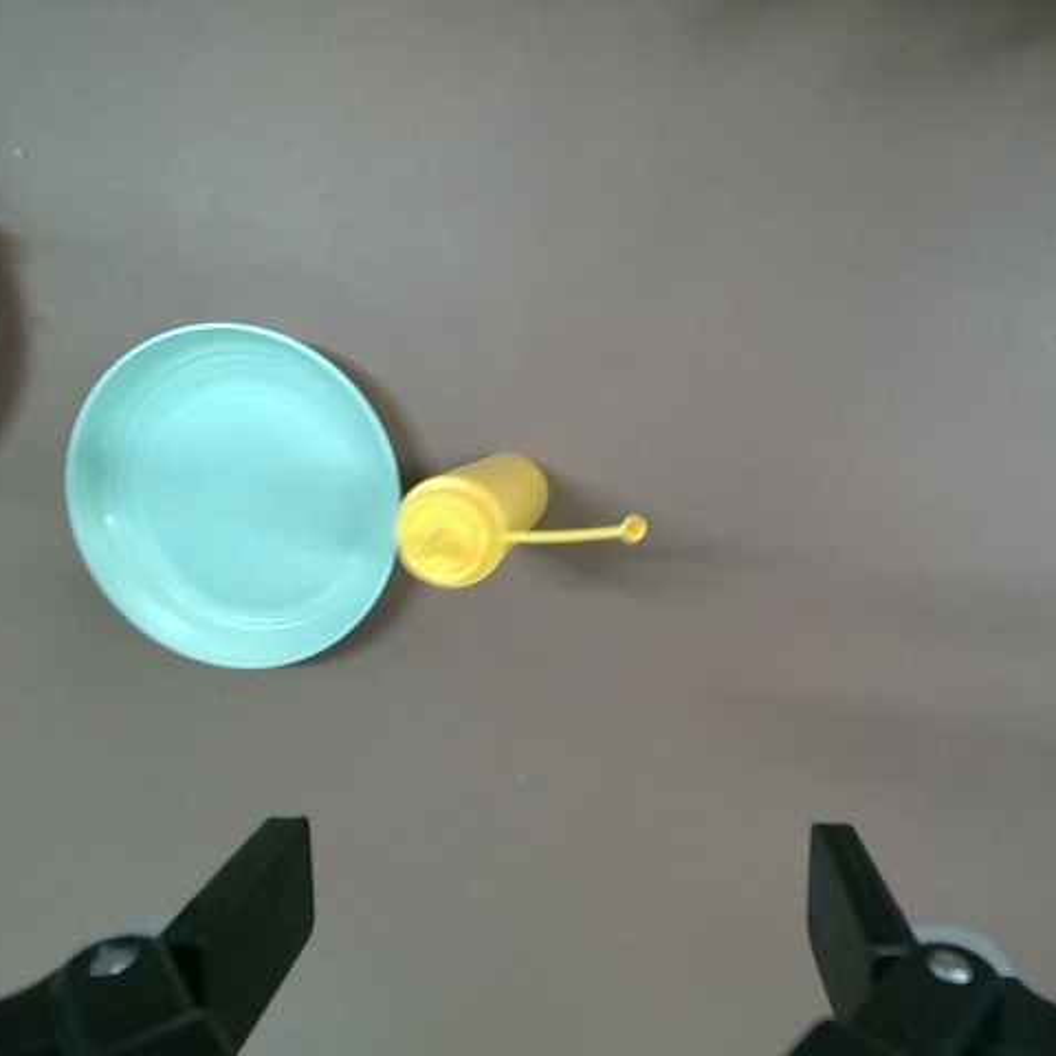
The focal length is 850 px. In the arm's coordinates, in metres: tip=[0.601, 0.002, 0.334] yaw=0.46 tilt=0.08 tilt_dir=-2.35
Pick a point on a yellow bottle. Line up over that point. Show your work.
Yellow bottle: pixel (465, 518)
Spot straight below the gripper: (645, 551)
Gap right in the image ~ -0.067 m
Gap up in the image ~ 0.039 m
Image right, in the arm's axes = (cos(yaw), sin(yaw)) = (cos(0.46), sin(0.46)) = (0.896, 0.444)
Image up, in the arm's axes = (-sin(yaw), cos(yaw)) = (-0.444, 0.896)
Move = gap right * image right + gap up * image up = -0.067 * (0.896, 0.444) + 0.039 * (-0.444, 0.896) = (-0.077, 0.005) m
New position = tip + move = (0.601, 0.002) + (-0.077, 0.005) = (0.524, 0.007) m
Distance to move = sqrt((-0.077)**2 + 0.005**2) = 0.077 m
Lined up already (within 0.02 m)? 0.077 >= 0.02, so no
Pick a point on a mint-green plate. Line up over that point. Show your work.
Mint-green plate: pixel (229, 463)
Spot straight below the gripper: (645, 551)
Gap right in the image ~ -0.245 m
Gap up in the image ~ 0.053 m
Image right, in the arm's axes = (cos(yaw), sin(yaw)) = (cos(0.46), sin(0.46)) = (0.896, 0.444)
Image up, in the arm's axes = (-sin(yaw), cos(yaw)) = (-0.444, 0.896)
Move = gap right * image right + gap up * image up = -0.245 * (0.896, 0.444) + 0.053 * (-0.444, 0.896) = (-0.243, -0.061) m
New position = tip + move = (0.601, 0.002) + (-0.243, -0.061) = (0.358, -0.059) m
Distance to move = sqrt((-0.243)**2 + (-0.061)**2) = 0.251 m
Lined up already (within 0.02 m)? 0.251 >= 0.02, so no
